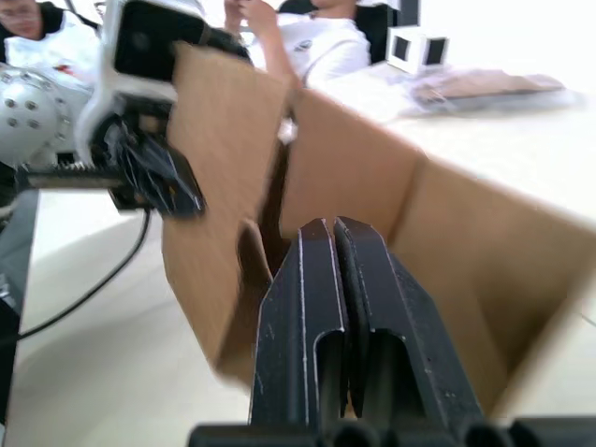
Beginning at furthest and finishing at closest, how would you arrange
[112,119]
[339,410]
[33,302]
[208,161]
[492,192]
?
[33,302] > [112,119] > [208,161] > [492,192] > [339,410]

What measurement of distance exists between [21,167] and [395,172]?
6.68 inches

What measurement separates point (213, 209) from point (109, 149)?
105 mm

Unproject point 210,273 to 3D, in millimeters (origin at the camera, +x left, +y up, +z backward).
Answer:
(31, -18, -129)

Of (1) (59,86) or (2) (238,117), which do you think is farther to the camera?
(1) (59,86)

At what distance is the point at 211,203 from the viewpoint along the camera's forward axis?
0.423 ft

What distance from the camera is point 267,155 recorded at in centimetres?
9.4

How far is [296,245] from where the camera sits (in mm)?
79

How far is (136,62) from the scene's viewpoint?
0.612ft

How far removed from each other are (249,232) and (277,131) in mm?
30

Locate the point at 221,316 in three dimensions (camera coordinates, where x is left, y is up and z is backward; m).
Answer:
(0.025, -0.030, -0.119)

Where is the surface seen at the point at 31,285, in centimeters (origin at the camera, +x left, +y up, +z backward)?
(28.4, -6.6, -38.7)

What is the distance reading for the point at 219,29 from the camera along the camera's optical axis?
0.208 meters

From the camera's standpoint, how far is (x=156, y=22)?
0.585ft

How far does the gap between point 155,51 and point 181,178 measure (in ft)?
0.292

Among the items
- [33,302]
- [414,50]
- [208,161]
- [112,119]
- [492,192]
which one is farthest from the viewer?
[414,50]

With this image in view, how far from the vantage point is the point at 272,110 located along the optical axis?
9.3cm

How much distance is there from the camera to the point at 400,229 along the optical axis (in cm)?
12.5

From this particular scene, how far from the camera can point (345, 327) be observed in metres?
0.062

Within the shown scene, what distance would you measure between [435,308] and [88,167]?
17.5cm

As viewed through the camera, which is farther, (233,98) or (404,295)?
(233,98)

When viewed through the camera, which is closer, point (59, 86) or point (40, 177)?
point (40, 177)

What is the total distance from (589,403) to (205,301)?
0.242 meters
